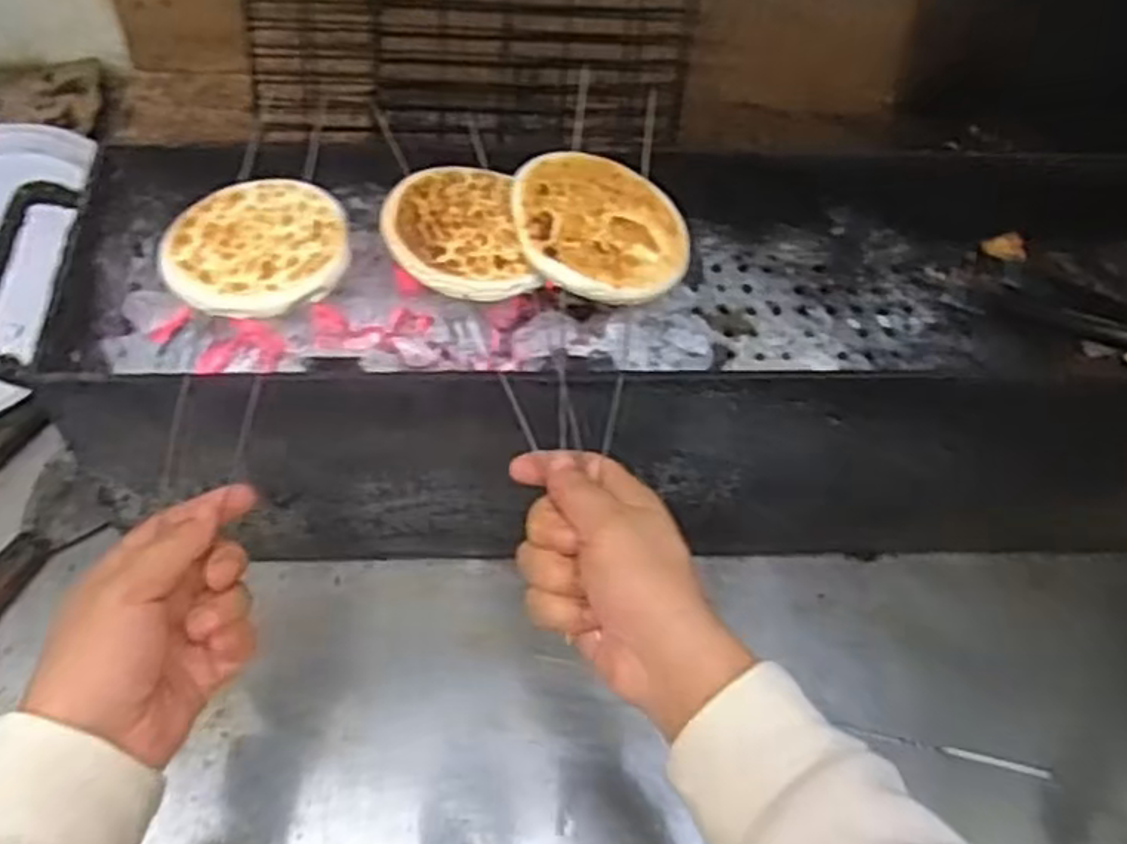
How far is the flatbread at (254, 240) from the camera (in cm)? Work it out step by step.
Opposite edges: (157, 253), (351, 253)
True size ≈ 11.7 cm
Size in the image = 351 - 157 = 194 px
Focal length ≈ 980 px
Distance from the camera = focal length × true size / size in the image = 980 × 11.7 / 194 = 59.1 cm
